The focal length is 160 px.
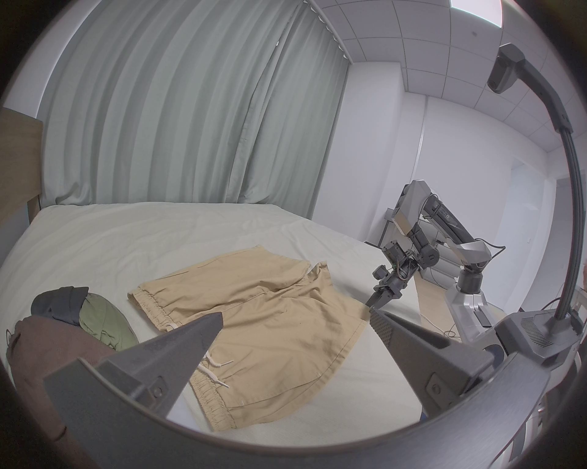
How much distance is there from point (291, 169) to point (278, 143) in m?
0.357

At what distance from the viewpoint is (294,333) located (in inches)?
11.44

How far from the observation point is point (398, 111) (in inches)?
68.49

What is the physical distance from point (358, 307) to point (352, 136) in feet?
7.417

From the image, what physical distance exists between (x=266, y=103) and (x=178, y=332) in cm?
158.0

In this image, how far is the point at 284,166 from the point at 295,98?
0.734 m

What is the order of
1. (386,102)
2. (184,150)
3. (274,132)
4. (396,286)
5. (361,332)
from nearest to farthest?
(361,332)
(396,286)
(184,150)
(274,132)
(386,102)

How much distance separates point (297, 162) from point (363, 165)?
0.920 meters

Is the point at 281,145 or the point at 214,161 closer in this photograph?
the point at 214,161

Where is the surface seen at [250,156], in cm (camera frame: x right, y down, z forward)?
(-38.8, -72.1, 133.2)

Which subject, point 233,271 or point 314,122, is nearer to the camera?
point 233,271

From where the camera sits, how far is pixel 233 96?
0.918m

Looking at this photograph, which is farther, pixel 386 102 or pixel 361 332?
pixel 386 102

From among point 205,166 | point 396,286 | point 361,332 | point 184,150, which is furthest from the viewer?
point 205,166

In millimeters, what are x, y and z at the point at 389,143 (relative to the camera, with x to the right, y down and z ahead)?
(1363, -1289, 1836)

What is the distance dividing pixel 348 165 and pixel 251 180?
4.539 feet

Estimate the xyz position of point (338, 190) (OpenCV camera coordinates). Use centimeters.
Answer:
(64.6, -62.7, 215.3)

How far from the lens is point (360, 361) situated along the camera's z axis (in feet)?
0.821

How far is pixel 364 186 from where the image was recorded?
200.5 cm

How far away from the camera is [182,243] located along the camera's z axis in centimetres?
48.9

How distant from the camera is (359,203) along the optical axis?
6.817 feet

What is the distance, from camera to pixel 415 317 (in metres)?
0.421

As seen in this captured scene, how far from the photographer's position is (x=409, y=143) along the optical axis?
1952 mm
